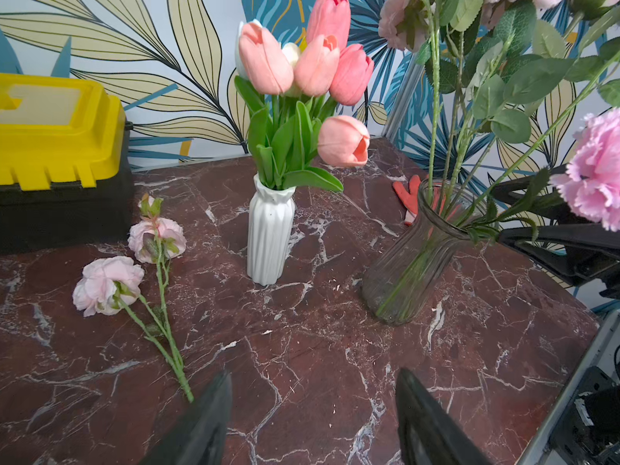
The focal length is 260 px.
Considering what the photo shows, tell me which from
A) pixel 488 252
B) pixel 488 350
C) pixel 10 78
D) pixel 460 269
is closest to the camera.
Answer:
pixel 10 78

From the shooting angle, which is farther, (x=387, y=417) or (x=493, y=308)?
(x=493, y=308)

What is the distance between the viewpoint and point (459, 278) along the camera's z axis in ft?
1.778

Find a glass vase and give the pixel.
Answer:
(411,262)

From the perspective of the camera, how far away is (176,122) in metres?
0.558

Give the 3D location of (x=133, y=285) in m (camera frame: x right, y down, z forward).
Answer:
(-0.243, 0.068, 0.360)

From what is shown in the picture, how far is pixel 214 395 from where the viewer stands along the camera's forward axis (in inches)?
3.20

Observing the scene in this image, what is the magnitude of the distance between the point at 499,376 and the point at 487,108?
386 millimetres

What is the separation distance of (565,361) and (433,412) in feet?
1.972

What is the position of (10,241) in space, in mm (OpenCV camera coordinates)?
(-411, 11, 360)

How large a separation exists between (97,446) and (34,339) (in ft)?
0.495

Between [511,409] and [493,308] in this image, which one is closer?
[511,409]

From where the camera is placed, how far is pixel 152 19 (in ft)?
1.429

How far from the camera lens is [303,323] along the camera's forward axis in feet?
1.328

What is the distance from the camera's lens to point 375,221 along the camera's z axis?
1.978 ft

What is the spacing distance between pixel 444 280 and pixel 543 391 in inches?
8.34

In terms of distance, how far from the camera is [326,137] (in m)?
0.195

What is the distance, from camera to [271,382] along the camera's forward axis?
34.4 centimetres
